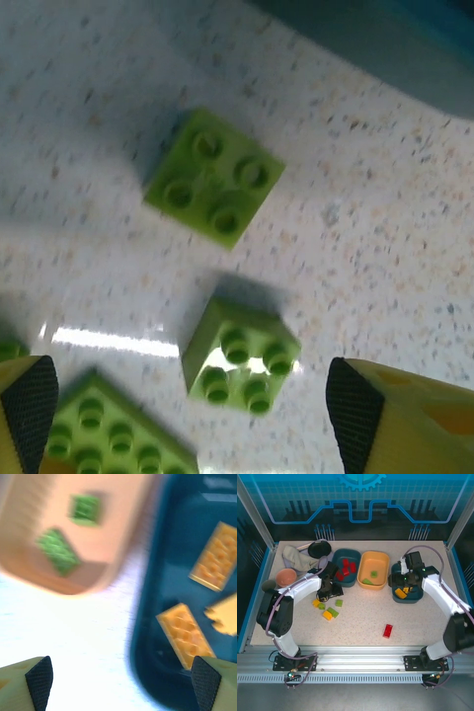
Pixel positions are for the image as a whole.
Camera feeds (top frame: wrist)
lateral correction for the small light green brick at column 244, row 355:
right
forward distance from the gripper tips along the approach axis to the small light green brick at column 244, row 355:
2.9 cm
